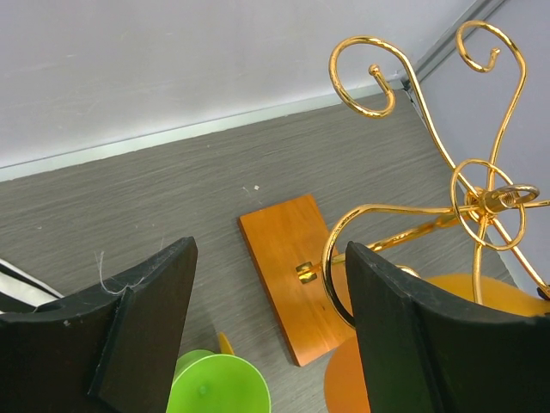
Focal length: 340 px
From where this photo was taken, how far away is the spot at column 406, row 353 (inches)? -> 3.2 in
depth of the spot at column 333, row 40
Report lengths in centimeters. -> 48.7 cm
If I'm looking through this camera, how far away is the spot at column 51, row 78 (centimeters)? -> 33.6 cm
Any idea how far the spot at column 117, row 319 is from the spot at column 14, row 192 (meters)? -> 0.438 m
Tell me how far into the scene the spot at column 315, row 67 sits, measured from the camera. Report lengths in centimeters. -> 53.6 cm
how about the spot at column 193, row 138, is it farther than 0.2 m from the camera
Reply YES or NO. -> YES
